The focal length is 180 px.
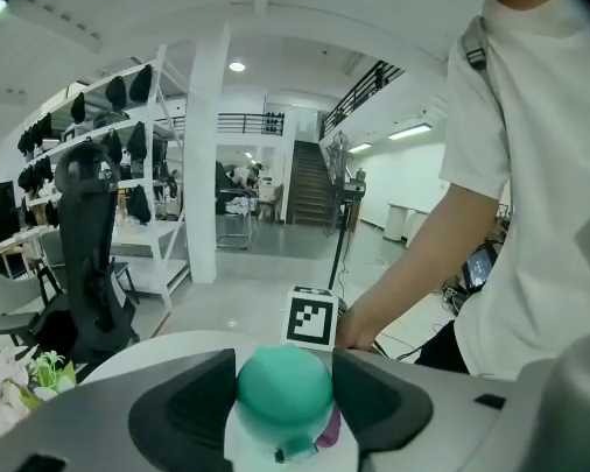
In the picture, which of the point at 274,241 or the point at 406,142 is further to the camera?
the point at 406,142

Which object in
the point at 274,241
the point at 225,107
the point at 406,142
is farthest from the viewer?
the point at 225,107

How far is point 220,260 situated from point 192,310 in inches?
26.29

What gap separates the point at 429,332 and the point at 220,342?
77.98 inches

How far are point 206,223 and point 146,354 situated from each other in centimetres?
150.8

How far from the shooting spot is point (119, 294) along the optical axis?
1.754 ft

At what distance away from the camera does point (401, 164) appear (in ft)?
12.590

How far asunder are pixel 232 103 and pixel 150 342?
7.826 m

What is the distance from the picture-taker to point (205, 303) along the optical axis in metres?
1.352

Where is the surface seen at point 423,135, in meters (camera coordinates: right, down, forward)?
(2.743, -2.226, 3.182)

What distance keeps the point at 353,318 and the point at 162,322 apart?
146.3 centimetres

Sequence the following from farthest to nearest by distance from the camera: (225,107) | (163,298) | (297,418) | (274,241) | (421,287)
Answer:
(225,107)
(274,241)
(163,298)
(421,287)
(297,418)

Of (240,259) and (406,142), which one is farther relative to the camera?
(406,142)

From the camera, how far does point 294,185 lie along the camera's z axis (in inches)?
156.42

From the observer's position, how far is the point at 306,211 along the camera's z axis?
3.994 metres

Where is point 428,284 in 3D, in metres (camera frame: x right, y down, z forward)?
(0.190, 0.063, 0.212)

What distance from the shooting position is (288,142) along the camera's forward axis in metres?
3.756

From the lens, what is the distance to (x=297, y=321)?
190 mm

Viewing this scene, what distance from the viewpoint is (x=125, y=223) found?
1.036 meters

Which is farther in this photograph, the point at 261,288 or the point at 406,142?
the point at 406,142

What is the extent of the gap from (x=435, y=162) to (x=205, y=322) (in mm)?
4423

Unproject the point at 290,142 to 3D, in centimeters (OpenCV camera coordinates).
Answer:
(-7.2, -207.4, 377.0)

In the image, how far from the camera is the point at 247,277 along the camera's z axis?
6.136 feet
